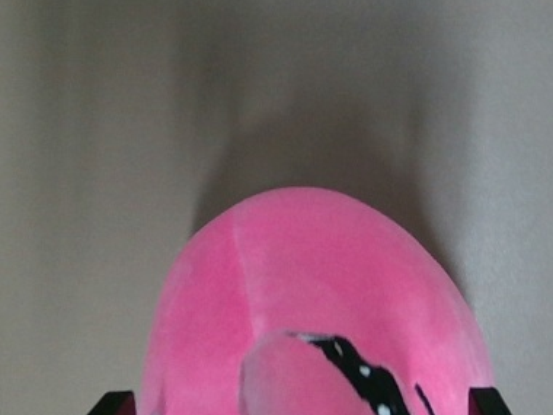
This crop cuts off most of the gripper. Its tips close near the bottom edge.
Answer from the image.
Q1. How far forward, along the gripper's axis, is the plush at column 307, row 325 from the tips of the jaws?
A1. 2.0 cm

